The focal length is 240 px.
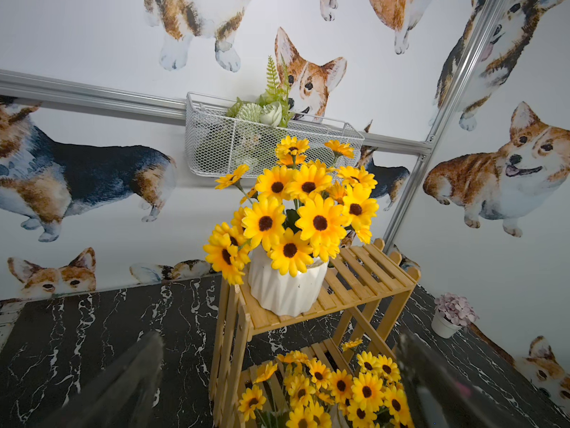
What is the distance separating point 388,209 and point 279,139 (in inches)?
26.09

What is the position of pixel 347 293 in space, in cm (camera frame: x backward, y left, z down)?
(-33.2, -8.6, 10.1)

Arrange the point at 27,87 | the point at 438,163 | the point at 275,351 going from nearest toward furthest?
the point at 27,87 < the point at 275,351 < the point at 438,163

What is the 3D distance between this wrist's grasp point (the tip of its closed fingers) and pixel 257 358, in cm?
48.9

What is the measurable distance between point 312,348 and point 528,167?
2.406 ft

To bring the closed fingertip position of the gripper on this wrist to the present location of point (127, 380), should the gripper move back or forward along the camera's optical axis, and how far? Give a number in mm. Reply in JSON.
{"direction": "back", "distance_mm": 25}

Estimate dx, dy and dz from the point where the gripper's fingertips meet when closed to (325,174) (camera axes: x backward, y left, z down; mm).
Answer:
(-98, -34, -79)

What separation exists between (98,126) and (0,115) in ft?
0.420

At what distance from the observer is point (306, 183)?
19.6cm

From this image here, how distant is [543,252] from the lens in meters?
0.645

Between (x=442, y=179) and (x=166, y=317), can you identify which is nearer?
(x=166, y=317)

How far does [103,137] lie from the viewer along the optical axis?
448 mm

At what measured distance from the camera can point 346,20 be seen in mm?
543

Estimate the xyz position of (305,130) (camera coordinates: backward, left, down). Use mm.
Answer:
(-584, -50, -193)

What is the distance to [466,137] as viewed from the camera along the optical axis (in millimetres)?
787

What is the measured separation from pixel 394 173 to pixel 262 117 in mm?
628

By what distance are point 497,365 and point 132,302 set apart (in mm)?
945

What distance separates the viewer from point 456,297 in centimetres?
67.1

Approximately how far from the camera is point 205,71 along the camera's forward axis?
0.472 metres

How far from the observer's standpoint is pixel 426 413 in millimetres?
84

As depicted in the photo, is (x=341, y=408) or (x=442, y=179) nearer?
(x=341, y=408)

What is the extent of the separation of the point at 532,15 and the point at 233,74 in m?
0.805

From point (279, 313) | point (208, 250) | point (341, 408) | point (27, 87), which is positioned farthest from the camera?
point (27, 87)

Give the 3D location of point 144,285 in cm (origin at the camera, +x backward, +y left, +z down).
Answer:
(-60.3, 35.7, 16.9)

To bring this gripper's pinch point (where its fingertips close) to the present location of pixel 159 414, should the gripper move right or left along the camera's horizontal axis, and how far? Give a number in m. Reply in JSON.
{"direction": "left", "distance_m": 0.209}

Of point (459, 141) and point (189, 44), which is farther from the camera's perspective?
point (459, 141)

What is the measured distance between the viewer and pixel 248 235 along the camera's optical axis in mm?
178
